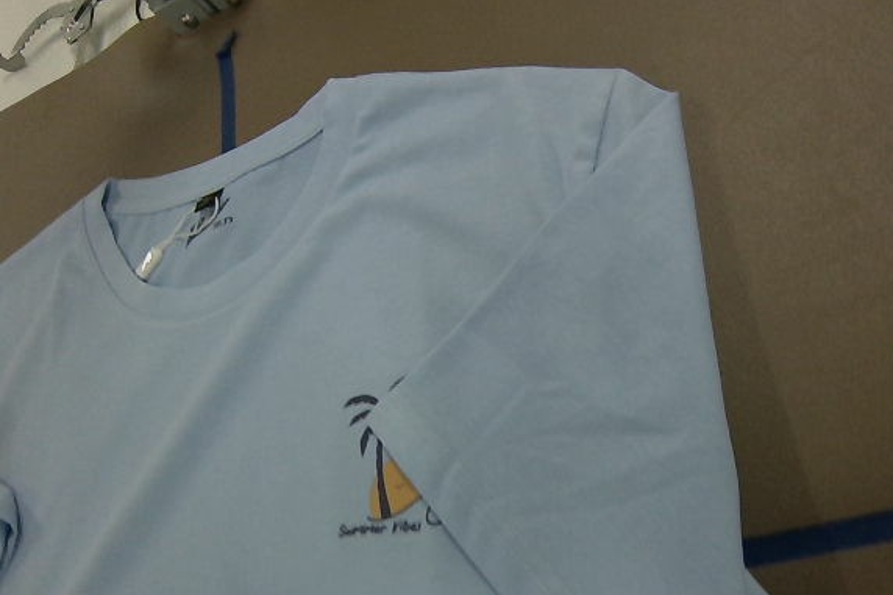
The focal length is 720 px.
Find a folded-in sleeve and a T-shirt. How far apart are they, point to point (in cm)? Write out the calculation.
Folded-in sleeve: at (559, 430), depth: about 28.5 cm
T-shirt: at (369, 472), depth: about 31.4 cm
Gap across the image: about 8.3 cm
Depth gap = 31.4 - 28.5 = 2.9 cm
Distance = sqrt(gap across the image^2 + depth gap^2) = sqrt(8.3^2 + 2.9^2) = 8.8 cm
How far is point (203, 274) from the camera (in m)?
0.39
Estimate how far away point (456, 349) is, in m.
0.32
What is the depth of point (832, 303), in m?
0.26
